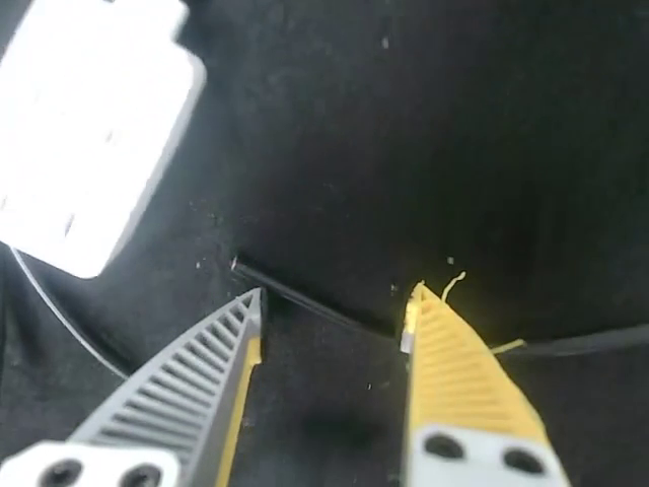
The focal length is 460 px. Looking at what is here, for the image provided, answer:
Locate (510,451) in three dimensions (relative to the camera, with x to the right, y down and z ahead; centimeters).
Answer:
(3.2, 3.5, 7.5)

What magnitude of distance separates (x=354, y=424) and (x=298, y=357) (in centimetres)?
3.0

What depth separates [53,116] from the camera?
0.277 feet

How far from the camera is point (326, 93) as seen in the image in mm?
105

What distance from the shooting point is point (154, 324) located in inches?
4.95

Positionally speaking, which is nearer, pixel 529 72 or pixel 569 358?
pixel 529 72

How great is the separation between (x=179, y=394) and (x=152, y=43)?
0.213 feet

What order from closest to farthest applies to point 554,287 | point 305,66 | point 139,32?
point 139,32, point 305,66, point 554,287

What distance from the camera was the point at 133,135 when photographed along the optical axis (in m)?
0.086

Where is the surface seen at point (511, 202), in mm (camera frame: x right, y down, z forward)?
(50, -9, 116)

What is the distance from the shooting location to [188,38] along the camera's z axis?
0.099 metres

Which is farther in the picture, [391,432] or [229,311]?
[391,432]

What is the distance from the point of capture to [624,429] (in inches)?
5.66

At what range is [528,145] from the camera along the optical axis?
0.110 meters

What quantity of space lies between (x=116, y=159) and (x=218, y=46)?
3.4 cm

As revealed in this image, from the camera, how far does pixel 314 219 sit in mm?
116

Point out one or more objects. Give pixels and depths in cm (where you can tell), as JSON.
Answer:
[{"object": "socket block", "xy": [91, 133], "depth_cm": 8.6}, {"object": "thin black cord", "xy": [295, 295]}]

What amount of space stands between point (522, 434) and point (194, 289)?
0.270 feet
